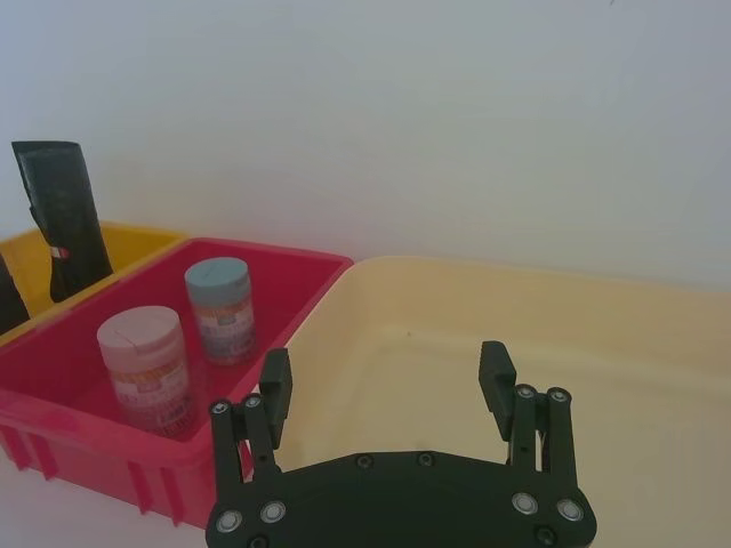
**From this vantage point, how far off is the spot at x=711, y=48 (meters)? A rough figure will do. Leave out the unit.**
0.29

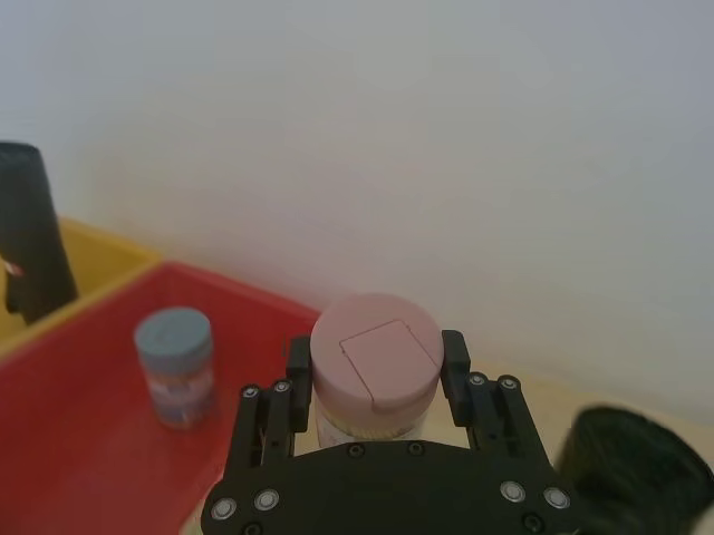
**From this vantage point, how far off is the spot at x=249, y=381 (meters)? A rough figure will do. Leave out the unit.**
0.37

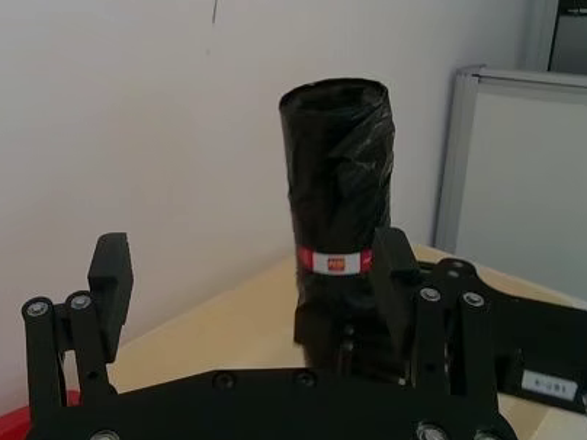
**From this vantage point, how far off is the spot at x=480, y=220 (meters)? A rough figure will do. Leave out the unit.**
0.83

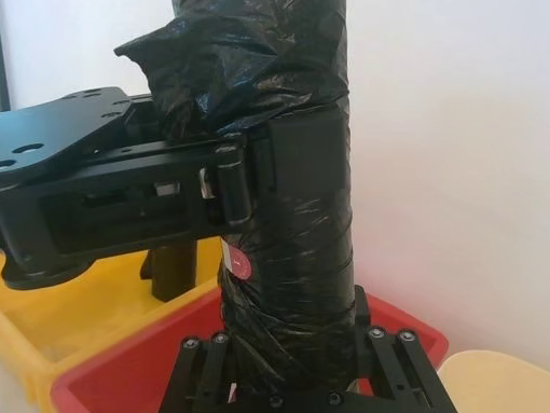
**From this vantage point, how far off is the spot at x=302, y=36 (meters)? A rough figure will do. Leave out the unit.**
0.09

